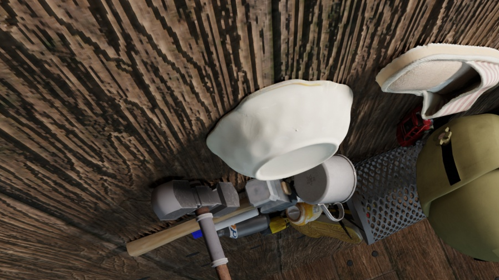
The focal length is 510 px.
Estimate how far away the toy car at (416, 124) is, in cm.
81.2
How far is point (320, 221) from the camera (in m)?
1.126
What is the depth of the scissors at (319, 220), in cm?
89.9
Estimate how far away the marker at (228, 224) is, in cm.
100.1
